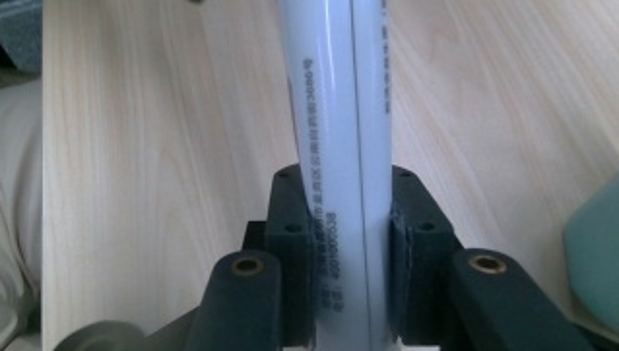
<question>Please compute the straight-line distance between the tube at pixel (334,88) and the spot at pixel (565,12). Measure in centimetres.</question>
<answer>It comes to 26.6 centimetres.</answer>
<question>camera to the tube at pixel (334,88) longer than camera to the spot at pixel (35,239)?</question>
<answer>no</answer>
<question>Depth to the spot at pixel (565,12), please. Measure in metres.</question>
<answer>0.269 metres or so.</answer>
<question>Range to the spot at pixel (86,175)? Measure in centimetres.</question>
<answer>Maybe 23.5 centimetres.</answer>
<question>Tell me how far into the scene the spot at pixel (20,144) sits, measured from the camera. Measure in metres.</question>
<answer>Its depth is about 0.318 metres.</answer>
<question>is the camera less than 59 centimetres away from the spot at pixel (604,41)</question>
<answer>yes</answer>
